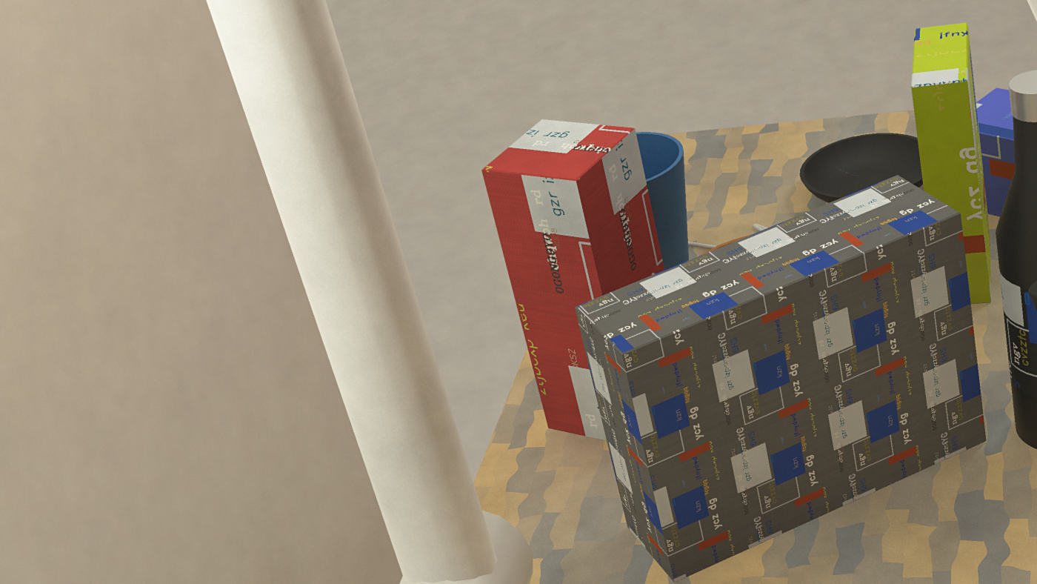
If I'm looking through this camera, how far away is the bowl at (861, 164), in inches? Answer: roughly 56 in
At what distance from the camera does the box at (570, 247) appear, in inches? Answer: roughly 44 in
Check whether the spot at (575, 141) lies at a greater depth than the spot at (962, 9). True or false? Answer: false
From the camera, how far is the spot at (712, 221), in inches? Answer: roughly 56 in
Which of these is closer to the viewer: the spot at (393, 278) or the spot at (702, 512)? Answer: the spot at (393, 278)
What depth does the camera see the spot at (914, 234) at, in inches? Answer: roughly 40 in
What is the depth value of the spot at (760, 363), in inches? Answer: roughly 40 in
